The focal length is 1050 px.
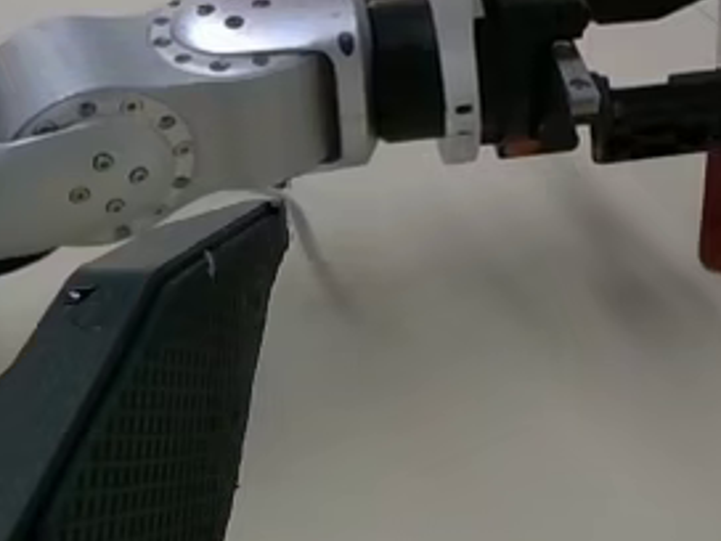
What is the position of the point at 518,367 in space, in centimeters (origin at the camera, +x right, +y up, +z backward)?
(5.1, -3.1, -34.0)

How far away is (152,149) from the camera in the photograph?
297 millimetres

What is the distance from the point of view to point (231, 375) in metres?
0.09

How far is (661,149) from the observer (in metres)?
0.31

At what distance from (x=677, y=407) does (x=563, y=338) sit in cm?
4.5

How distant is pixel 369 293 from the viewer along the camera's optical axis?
372mm

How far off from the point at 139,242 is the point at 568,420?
250 mm

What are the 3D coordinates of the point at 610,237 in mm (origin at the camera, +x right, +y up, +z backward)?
(93, 12, -383)

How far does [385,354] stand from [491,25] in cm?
11.4

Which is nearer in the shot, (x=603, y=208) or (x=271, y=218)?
(x=271, y=218)

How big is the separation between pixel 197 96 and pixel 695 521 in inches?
7.11

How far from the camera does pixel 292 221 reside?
1.336ft

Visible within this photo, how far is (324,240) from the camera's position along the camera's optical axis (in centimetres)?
39.7

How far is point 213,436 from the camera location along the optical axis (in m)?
0.09

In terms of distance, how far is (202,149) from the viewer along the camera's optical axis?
0.30 meters

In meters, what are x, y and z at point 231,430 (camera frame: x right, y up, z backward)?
(-0.010, -0.013, -0.092)

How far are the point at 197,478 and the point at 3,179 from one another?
22.7 centimetres

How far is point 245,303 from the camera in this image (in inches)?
3.73
